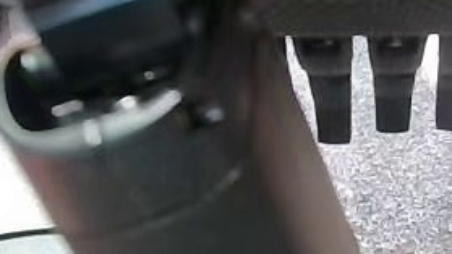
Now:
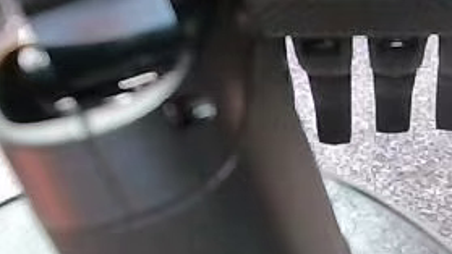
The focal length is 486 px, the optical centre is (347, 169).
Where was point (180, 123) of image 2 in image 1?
on the gripper
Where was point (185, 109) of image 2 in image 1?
on the gripper
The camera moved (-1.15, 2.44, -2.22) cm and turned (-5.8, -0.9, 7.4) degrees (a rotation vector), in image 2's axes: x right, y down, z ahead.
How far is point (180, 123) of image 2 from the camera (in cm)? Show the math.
Match in image 1: it moves with the camera, so can't triangulate
Depth by eye: about 5.0 cm
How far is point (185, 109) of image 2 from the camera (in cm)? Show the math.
Match in image 1: it moves with the camera, so can't triangulate
Depth by eye: about 5.1 cm
